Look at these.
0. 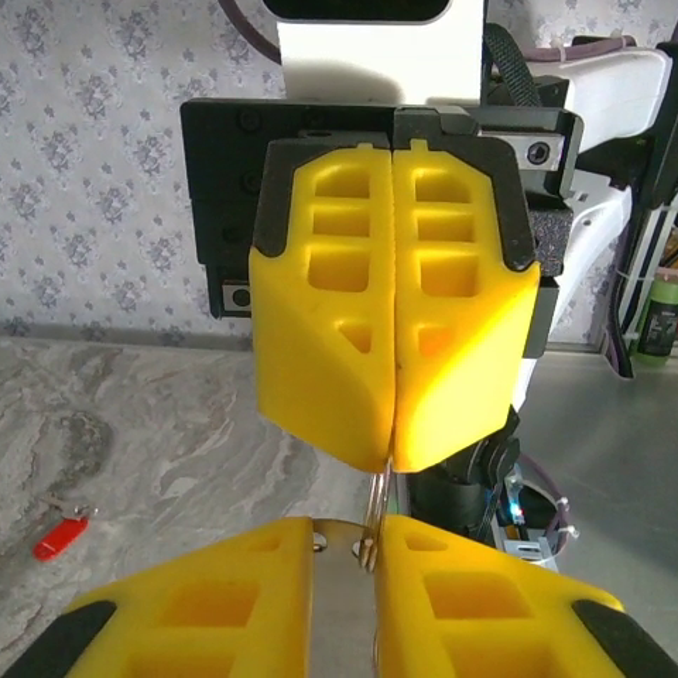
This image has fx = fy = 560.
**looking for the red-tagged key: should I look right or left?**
Left.

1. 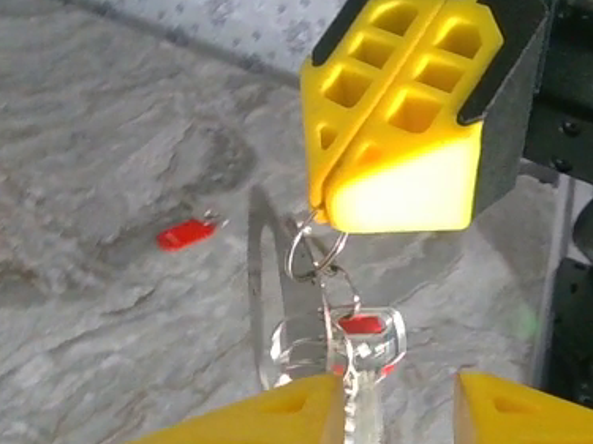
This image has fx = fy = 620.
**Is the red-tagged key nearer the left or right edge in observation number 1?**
Left.

